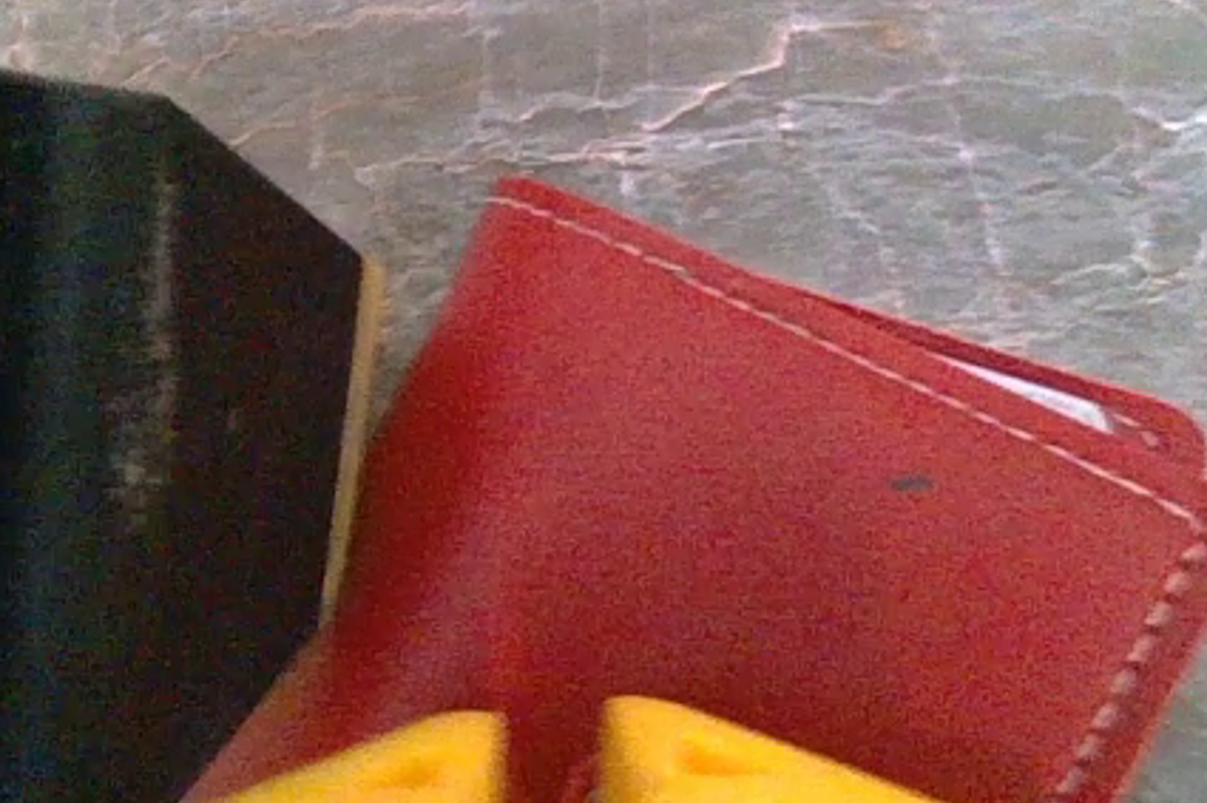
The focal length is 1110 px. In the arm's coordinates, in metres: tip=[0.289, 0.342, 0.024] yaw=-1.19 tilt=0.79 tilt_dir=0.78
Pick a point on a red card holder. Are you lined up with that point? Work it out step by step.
Red card holder: pixel (674, 475)
Going straight down, the gripper lands at: (593, 754)
Error right in the picture ≈ 0.008 m
Error up in the picture ≈ 0.025 m
Picture right, in the arm's axes = (cos(yaw), sin(yaw)) = (cos(-1.19), sin(-1.19)) = (0.372, -0.928)
Picture up, in the arm's axes = (-sin(yaw), cos(yaw)) = (0.928, 0.372)
Move = error right × picture right + error up × picture up = 0.008 × (0.372, -0.928) + 0.025 × (0.928, 0.372) = (0.026, 0.002) m
New position = tip + move = (0.289, 0.342) + (0.026, 0.002) = (0.315, 0.344) m
Length of the move = √(0.026² + 0.002²) = 0.026 m
Lined up (within 0.02 m)? 0.026 ≥ 0.02, so no
